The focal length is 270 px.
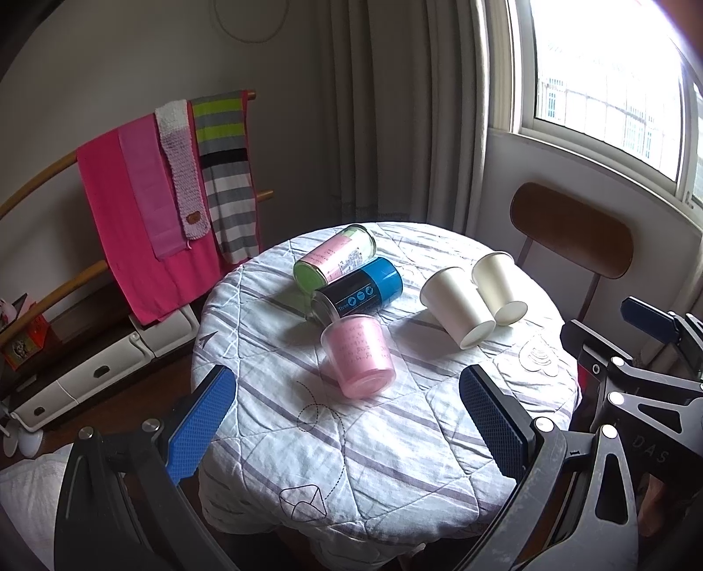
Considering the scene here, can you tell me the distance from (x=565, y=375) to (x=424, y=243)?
34.9cm

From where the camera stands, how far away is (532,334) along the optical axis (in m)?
0.306

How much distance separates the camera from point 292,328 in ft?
1.148

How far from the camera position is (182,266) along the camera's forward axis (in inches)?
37.45

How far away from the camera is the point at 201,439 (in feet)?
0.250

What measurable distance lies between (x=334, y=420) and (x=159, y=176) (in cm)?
100.6

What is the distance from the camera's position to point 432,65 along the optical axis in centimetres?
65.2

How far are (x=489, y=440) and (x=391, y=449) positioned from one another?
0.554 feet

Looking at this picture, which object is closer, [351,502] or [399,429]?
[351,502]

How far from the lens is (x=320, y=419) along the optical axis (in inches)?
9.77

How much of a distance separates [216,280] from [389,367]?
1.046 metres

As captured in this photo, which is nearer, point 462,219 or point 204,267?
point 462,219

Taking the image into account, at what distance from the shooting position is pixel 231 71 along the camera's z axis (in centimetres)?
91.0

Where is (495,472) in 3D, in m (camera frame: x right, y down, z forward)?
(0.140, 0.171, 0.180)

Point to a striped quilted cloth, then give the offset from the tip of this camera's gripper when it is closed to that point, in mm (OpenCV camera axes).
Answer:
[374,448], offset (27, 112, 88)

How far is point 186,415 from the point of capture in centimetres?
7.2

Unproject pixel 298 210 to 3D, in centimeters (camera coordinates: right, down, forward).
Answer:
(-26.8, -45.5, 149.8)

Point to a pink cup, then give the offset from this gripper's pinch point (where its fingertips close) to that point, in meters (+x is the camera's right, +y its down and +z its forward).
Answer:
(358, 363), offset (0.012, 0.032, 0.111)

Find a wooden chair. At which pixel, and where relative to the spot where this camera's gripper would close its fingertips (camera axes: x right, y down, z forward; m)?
(571, 229), offset (0.680, -0.217, 0.456)

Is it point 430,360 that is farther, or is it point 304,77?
point 304,77
